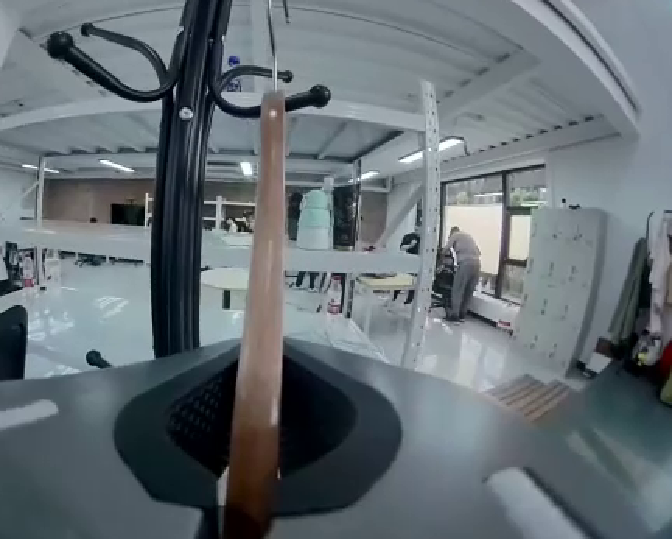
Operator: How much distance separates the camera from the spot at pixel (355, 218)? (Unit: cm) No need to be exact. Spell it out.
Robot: Sixty-nine centimetres
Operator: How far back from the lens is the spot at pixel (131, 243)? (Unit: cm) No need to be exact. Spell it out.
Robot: Forty-six centimetres
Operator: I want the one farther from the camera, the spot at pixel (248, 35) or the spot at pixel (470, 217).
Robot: The spot at pixel (470, 217)
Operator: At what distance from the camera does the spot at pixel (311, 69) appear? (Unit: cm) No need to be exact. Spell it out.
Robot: One hundred fifty-eight centimetres
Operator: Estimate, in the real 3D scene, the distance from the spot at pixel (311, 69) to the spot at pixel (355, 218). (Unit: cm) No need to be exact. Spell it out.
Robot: One hundred seventy-nine centimetres
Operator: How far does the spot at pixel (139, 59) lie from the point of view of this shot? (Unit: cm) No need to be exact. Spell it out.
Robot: One hundred centimetres
